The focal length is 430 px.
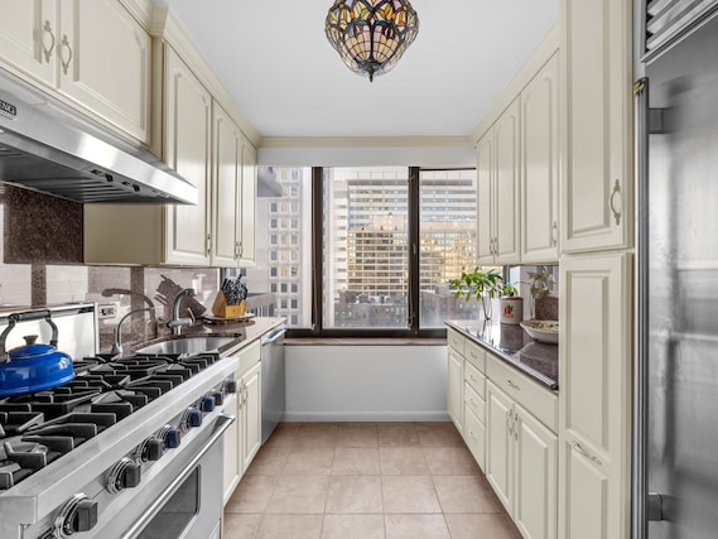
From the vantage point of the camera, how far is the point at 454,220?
385 centimetres

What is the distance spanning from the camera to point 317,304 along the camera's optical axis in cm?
395

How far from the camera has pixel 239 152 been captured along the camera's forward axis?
3204 mm

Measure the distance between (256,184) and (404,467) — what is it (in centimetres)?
255

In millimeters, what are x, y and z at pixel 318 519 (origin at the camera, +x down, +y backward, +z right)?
(1324, -2273, -211)

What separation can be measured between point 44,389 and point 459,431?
265 centimetres

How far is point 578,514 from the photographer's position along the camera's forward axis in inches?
53.0

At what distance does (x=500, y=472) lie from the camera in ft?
7.15

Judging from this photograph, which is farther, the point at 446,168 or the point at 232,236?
the point at 446,168

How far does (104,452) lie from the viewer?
93 cm

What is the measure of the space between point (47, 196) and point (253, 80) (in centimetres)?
135

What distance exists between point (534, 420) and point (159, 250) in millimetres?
1790

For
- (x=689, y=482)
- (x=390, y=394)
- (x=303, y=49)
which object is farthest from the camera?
(x=390, y=394)

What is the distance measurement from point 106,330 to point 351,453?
1.82 m

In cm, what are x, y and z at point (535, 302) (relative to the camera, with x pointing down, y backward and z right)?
(23, -301, 126)

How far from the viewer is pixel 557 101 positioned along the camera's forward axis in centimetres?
203

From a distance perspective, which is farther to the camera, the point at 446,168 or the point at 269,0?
the point at 446,168

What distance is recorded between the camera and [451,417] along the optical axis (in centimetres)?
354

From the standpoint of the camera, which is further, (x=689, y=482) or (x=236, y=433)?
(x=236, y=433)

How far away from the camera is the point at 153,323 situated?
259 centimetres

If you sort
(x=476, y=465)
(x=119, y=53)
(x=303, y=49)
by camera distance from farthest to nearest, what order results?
(x=476, y=465) > (x=303, y=49) > (x=119, y=53)

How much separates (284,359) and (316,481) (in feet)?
4.02

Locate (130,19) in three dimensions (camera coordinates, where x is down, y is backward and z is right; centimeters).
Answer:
(-104, -181, -95)
